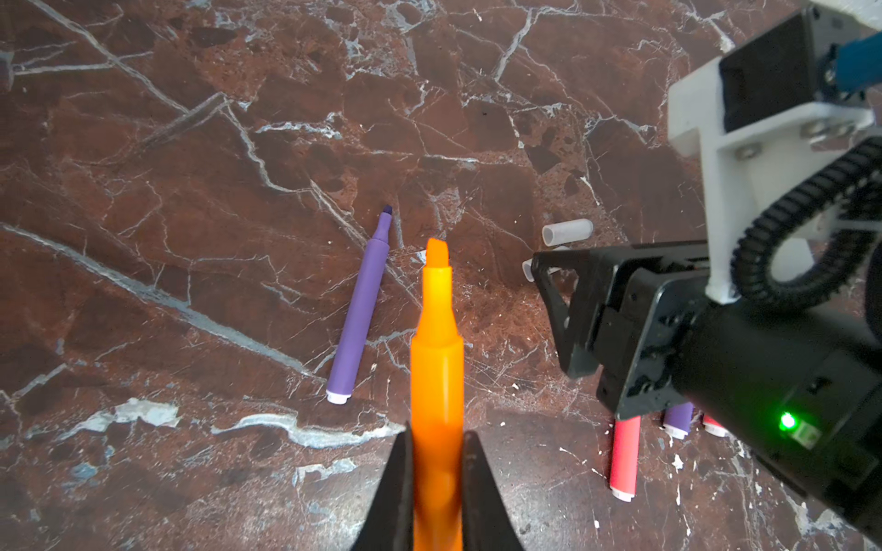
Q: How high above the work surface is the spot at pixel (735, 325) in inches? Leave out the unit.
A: 4.9
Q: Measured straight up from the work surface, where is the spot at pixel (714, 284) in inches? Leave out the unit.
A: 4.9
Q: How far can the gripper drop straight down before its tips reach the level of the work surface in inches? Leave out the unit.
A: 4.7
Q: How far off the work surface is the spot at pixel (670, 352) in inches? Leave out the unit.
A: 4.2
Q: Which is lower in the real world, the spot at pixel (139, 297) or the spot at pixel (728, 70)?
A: spot at pixel (139, 297)
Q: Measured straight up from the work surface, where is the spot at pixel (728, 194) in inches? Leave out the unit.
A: 5.3
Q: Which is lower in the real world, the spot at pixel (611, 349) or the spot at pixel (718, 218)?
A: spot at pixel (611, 349)
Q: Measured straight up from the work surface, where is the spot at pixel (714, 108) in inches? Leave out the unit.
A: 5.3
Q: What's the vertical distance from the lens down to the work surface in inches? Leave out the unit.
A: 8.5
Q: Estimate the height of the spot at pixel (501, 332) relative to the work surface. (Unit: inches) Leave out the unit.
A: 0.0
